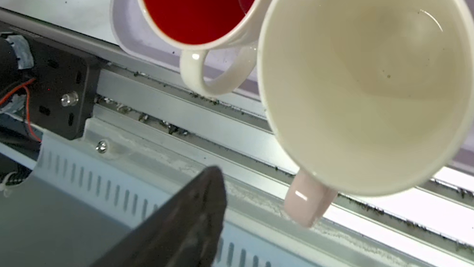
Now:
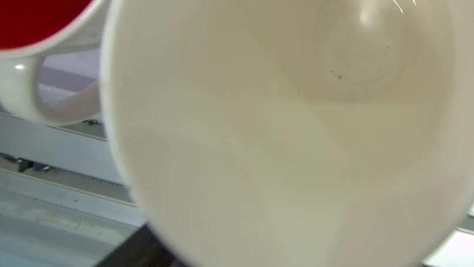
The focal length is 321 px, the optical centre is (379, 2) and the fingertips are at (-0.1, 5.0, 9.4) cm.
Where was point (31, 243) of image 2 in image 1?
[175, 185]
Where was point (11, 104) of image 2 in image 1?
[189, 78]
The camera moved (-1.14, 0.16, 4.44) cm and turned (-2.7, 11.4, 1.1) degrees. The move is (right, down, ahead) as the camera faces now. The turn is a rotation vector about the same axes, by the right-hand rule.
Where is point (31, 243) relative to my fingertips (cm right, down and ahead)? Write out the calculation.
Same point in image 1: (175, 185)
Lens distortion: small
Corrected for the turn = (175, 185) rotated by (2.7, -11.4, -1.1) degrees = (83, 198)
Shift in x = 83 − 31 = 52 px
Pixels from centre = 83 − 379 = -296 px
Depth = (focal length × move right − pixels from centre × move ahead) ÷ shift = (321 × (-1.14) − (-296) × 4.44) ÷ 52 = (-365.94 − (-1314.24)) ÷ 52 = 948.3 ÷ 52 = 18.2 cm
Right of the camera ≈ -19.8 cm
Down from the camera ≈ 12.9 cm
From the fingertips = (right, down, depth) − fingertips = (-19.8, 12.9, 18.2) − (-0.1, 5.0, 9.4) = (-19.7, 7.9, 8.8) cm
Is that point where the fingertips would close? no
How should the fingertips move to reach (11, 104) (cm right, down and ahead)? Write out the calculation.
Same point in image 1: (189, 78)
Lens distortion: small
Corrected for the turn = (189, 78) rotated by (2.7, -11.4, -1.1) degrees = (94, 78)
Shift in x = 94 − 11 = 83 px
Pixels from centre = 94 − 379 = -285 px
Depth = (focal length × move right − pixels from centre × move ahead) ÷ shift = (321 × (-1.14) − (-285) × 4.44) ÷ 83 = (-365.94 − (-1265.4)) ÷ 83 = 899.46 ÷ 83 = 10.8 cm
Right of the camera ≈ -12.4 cm
Down from the camera ≈ 3.3 cm
From the fingertips = (right, down, depth) − fingertips = (-12.4, 3.3, 10.8) − (-0.1, 5.0, 9.4) = (-12.3, -1.7, 1.4) cm
Is that point where the fingertips would close? no
